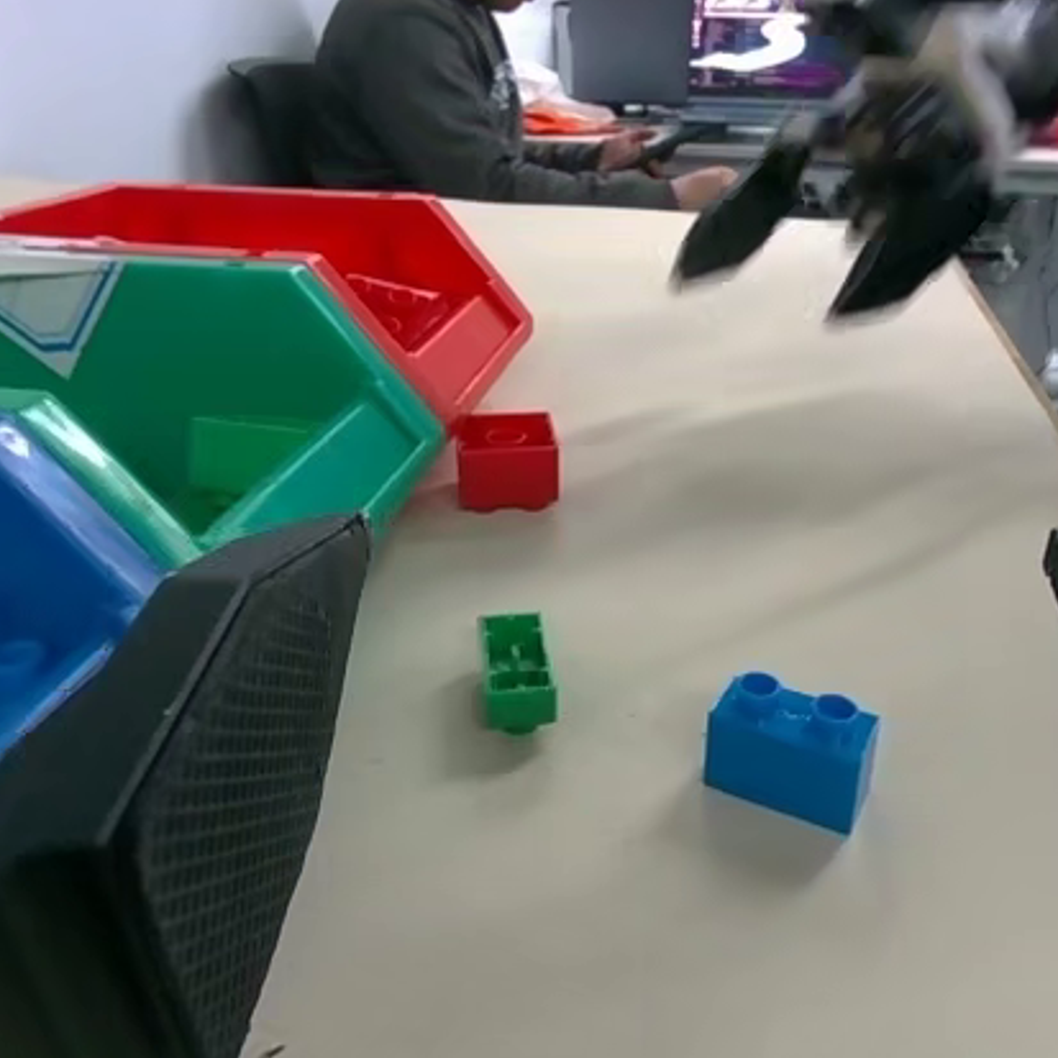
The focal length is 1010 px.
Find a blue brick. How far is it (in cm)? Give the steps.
Location: (785, 749)
Edge pixels: (707, 720), (870, 774)
Span in pixels = sqrt((870 - 707)^2 + (774 - 720)^2) = 172 px
True span: about 3.5 cm
Distance from the camera = focal length * true span / span in pixels = 1010 * 3.5 / 172 = 20.6 cm
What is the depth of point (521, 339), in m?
0.406
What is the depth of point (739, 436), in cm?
38.7
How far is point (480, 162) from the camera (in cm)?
120.9
